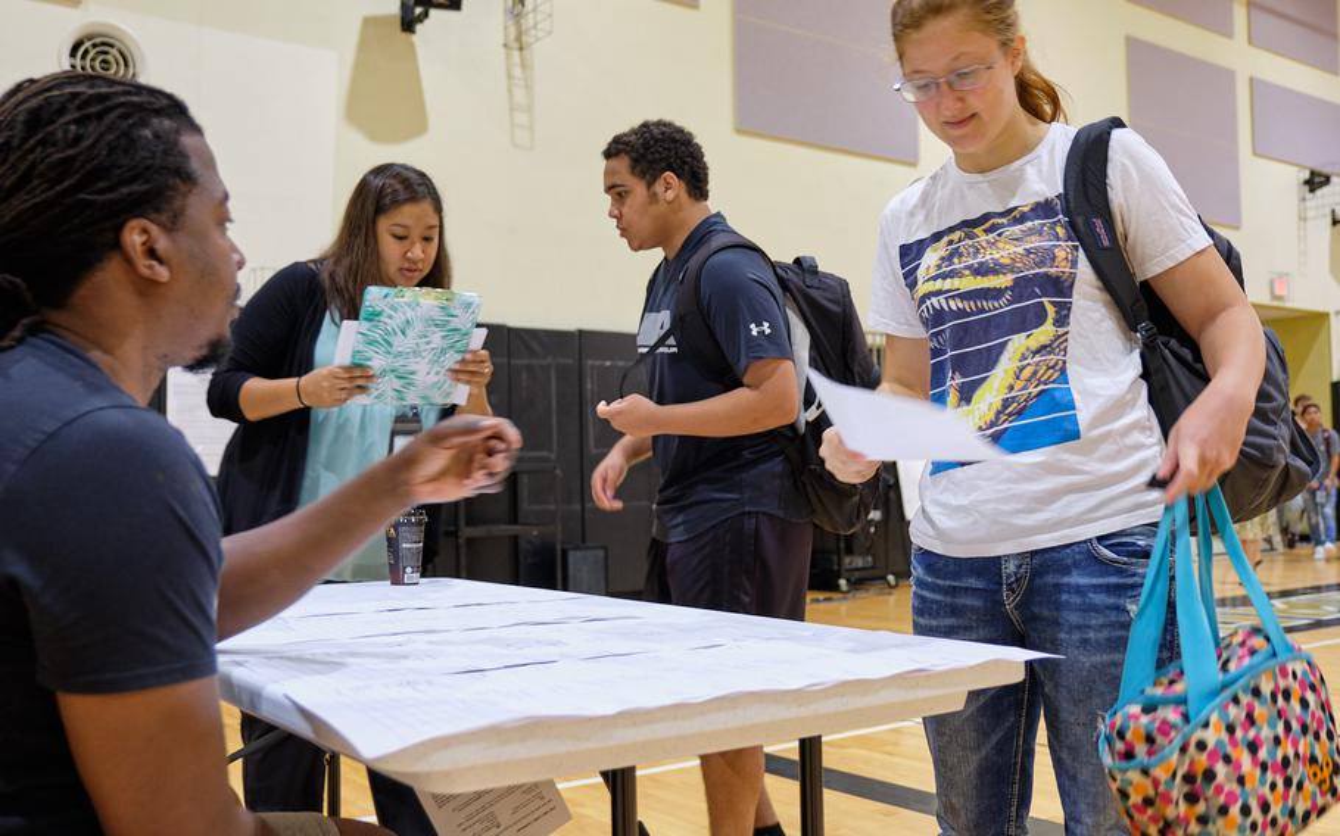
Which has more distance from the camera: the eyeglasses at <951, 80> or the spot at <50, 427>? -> The eyeglasses at <951, 80>.
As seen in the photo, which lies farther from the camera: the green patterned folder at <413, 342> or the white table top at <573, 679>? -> The green patterned folder.
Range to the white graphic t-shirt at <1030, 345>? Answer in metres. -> 2.46 m.
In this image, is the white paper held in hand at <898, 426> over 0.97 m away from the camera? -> Yes.
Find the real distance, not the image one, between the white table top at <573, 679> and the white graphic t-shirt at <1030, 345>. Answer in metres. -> 0.81 m.
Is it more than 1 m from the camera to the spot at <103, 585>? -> Yes.
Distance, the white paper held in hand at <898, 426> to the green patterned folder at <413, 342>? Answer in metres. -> 1.54 m.
